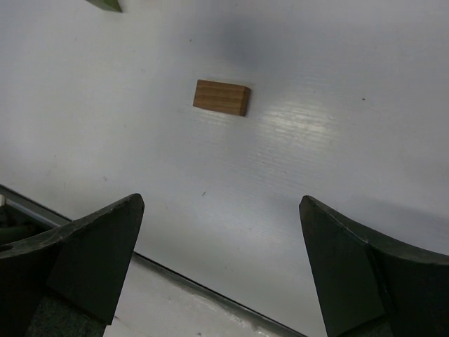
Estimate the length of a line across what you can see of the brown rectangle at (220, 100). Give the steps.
Physical span ≈ 3.1 cm
Edge pixels: (219, 112), (224, 83)
Span in pixels = √((224 − 219)² + (112 − 83)²) = 29 px
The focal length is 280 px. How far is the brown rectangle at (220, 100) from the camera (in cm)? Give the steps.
Depth = focal length × physical span / span in pixels = 280 × 3.1 / 29 = 29.9 cm
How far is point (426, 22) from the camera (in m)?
0.225
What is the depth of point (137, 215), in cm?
14.2
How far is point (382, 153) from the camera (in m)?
0.243
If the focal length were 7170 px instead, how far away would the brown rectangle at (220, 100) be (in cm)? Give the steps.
Depth = focal length × physical span / span in pixels = 7170 × 3.1 / 29 = 766.4 cm
